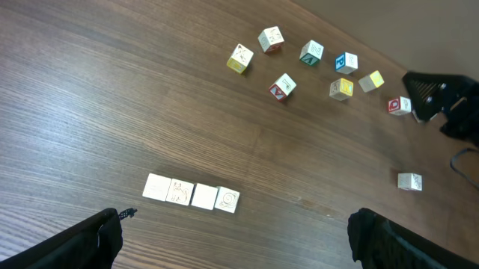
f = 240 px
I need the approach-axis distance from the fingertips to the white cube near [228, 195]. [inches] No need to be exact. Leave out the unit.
8
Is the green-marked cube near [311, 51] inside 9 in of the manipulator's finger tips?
no
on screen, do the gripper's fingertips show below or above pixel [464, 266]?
above
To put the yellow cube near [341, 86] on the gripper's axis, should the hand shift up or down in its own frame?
down
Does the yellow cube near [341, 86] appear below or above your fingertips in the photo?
above
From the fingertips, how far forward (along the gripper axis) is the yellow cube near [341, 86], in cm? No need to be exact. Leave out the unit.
38
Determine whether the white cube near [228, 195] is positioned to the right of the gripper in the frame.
no
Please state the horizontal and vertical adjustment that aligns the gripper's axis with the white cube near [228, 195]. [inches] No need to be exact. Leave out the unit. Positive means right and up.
-1, -6
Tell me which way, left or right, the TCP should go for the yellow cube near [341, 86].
right
